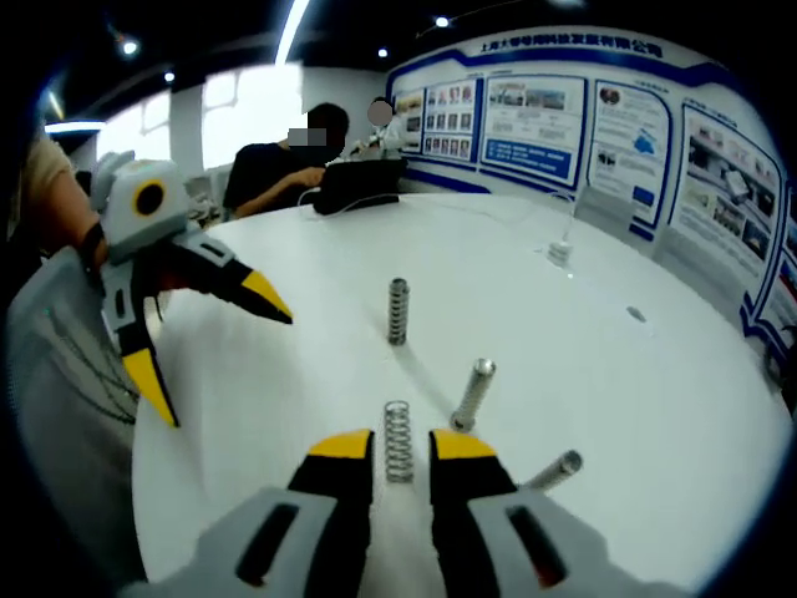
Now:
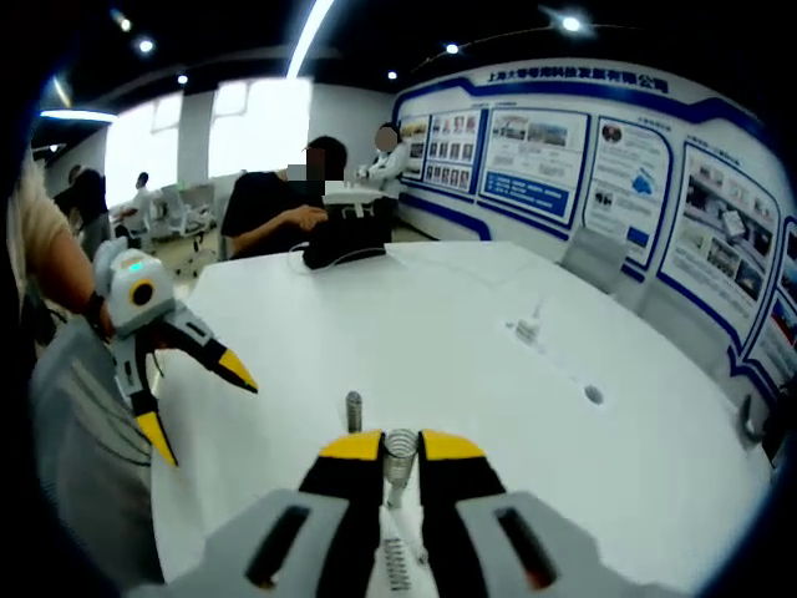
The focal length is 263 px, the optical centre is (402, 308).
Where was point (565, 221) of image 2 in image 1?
[570, 182]
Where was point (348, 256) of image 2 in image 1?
[359, 202]
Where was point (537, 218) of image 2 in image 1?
[541, 181]
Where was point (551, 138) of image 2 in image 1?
[549, 103]
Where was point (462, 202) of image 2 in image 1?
[464, 171]
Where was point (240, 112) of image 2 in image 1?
[231, 103]
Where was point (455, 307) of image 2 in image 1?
[479, 237]
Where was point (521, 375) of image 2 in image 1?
[562, 292]
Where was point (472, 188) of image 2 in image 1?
[473, 156]
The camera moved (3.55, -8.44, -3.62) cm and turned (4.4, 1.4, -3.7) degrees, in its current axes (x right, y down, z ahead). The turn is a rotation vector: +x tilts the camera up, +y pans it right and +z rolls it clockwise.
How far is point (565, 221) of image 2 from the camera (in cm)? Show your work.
Same point in image 1: (570, 182)
Lens distortion: too large to triangulate
Depth by eye ≈ 181.8 cm
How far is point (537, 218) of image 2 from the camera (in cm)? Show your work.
Same point in image 1: (541, 181)
Lens distortion: too large to triangulate
Depth by eye ≈ 208.4 cm
